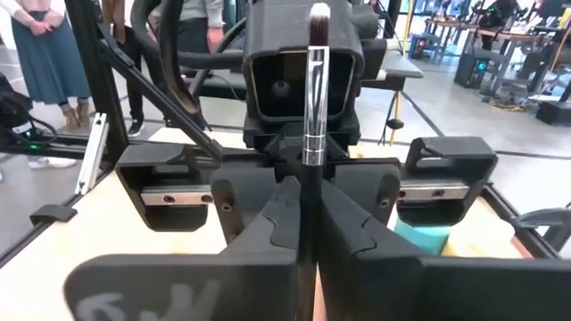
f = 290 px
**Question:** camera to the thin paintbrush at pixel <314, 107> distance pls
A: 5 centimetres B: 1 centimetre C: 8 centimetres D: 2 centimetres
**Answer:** C

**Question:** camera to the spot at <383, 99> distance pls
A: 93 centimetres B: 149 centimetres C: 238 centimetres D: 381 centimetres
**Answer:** D

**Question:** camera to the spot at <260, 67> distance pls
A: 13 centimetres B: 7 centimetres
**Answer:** A

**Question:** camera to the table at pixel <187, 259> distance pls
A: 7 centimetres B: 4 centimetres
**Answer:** B

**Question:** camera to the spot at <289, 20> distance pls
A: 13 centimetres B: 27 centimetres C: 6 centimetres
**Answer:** A

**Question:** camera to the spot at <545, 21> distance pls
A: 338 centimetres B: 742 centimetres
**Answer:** A

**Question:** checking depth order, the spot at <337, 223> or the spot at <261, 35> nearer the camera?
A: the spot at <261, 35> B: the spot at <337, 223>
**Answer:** B

